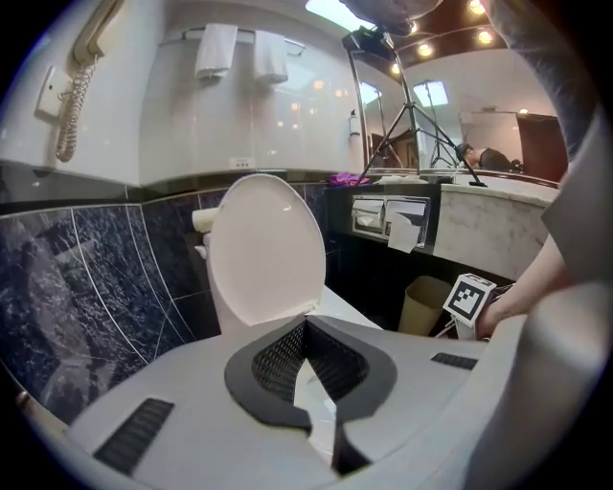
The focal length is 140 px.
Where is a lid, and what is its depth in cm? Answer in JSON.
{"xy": [266, 264], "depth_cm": 41.3}
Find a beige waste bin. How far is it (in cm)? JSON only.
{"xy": [426, 295], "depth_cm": 65.9}
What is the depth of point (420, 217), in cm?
39.3
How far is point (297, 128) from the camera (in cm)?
58.2
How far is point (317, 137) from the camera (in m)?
0.65
